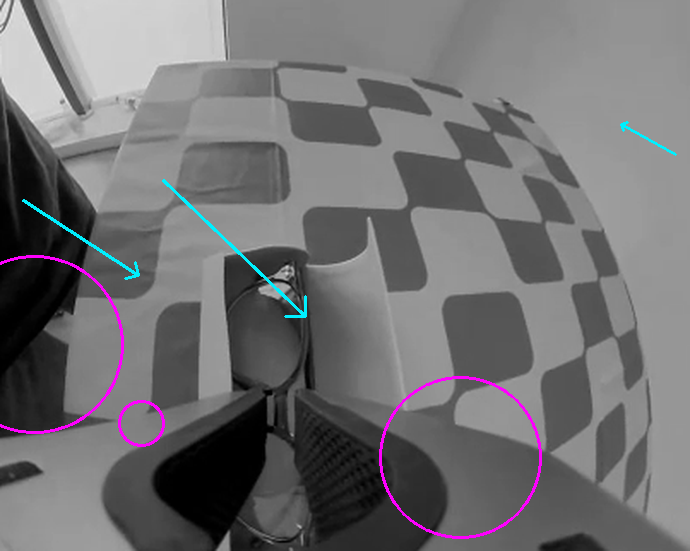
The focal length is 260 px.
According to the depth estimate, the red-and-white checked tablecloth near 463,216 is 0.22 m from the camera.
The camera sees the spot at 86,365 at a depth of 0.10 m.
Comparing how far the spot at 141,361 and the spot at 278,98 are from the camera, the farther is the spot at 278,98.
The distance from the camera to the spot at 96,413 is 0.09 m.
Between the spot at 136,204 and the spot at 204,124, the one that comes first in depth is the spot at 136,204.
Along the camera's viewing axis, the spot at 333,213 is 0.18 m out.
